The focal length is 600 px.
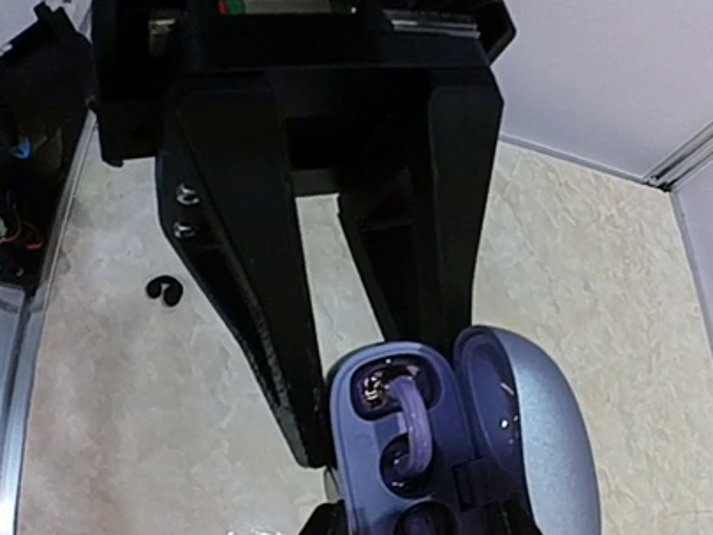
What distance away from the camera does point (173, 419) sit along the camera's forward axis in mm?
398

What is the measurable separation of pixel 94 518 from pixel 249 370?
157mm

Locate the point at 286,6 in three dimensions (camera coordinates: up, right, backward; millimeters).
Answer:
(54, -16, -117)

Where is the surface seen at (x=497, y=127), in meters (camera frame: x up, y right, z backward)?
(0.031, 0.032, -0.130)

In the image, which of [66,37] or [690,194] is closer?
[66,37]

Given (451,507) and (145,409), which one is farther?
(145,409)

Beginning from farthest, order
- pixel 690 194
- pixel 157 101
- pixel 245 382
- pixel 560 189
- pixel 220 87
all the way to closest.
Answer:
1. pixel 690 194
2. pixel 560 189
3. pixel 245 382
4. pixel 157 101
5. pixel 220 87

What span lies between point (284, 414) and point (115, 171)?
400 millimetres

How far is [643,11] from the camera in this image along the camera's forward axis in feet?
1.765

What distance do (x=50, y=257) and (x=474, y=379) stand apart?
39.1cm

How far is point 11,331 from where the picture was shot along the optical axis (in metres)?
0.377

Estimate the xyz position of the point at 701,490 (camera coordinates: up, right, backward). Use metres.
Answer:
(-0.249, 0.363, -0.543)

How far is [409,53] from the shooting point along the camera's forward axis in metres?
0.124

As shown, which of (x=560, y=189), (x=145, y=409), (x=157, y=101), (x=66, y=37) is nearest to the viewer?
(x=157, y=101)

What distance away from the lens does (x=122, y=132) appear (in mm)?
134

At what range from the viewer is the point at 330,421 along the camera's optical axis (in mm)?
113

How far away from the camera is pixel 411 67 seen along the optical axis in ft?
0.405

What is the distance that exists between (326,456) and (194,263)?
5.8 centimetres

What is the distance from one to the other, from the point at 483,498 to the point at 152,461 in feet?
1.084

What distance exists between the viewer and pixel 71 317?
39.9cm

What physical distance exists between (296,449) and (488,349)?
0.047m

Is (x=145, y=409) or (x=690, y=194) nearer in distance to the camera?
(x=145, y=409)

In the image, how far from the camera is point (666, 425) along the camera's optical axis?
1.851ft
